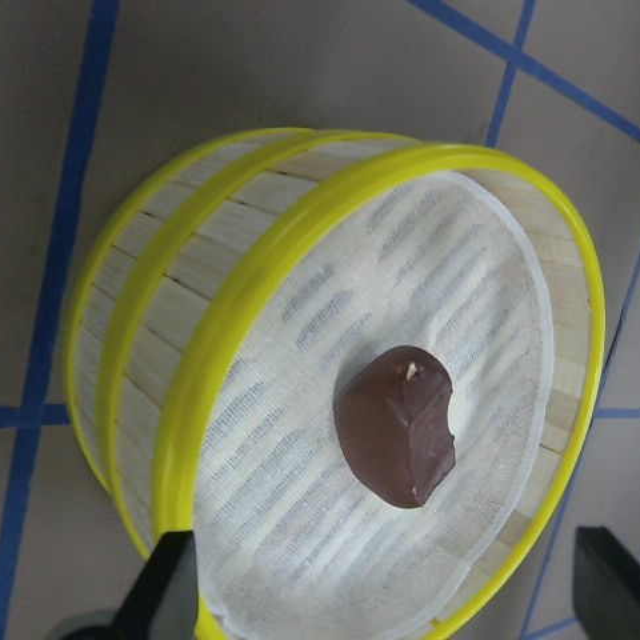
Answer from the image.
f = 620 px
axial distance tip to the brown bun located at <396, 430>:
81 mm.
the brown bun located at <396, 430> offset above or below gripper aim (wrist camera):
Up 7 mm.
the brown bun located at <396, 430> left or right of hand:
Right.
